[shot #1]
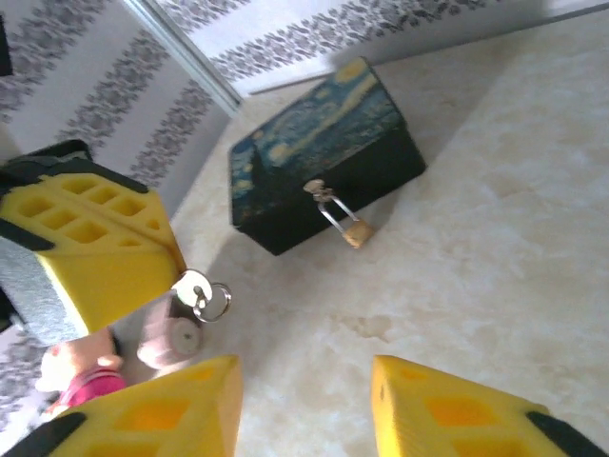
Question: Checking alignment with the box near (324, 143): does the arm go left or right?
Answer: right

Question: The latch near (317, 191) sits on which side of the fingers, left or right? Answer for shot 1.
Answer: right

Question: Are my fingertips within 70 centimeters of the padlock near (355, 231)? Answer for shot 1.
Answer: Yes.

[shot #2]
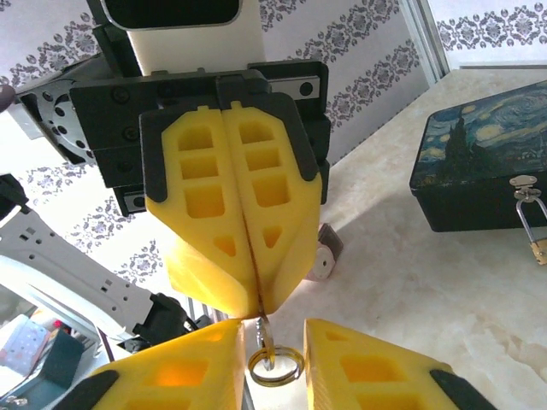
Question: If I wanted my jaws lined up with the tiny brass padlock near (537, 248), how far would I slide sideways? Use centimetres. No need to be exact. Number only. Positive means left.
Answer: -28

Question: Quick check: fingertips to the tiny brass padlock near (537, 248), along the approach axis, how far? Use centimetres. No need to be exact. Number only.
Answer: 23

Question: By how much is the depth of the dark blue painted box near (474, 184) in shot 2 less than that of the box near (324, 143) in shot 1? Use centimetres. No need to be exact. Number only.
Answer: 8

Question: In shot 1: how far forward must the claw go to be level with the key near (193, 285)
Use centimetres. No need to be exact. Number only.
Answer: 5

